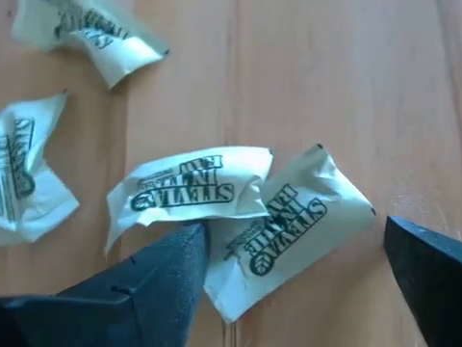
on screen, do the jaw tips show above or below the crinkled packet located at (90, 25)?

below

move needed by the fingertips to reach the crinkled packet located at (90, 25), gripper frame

left: 7.6 cm / up: 6.7 cm / forward: 2.6 cm

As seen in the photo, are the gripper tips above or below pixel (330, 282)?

above

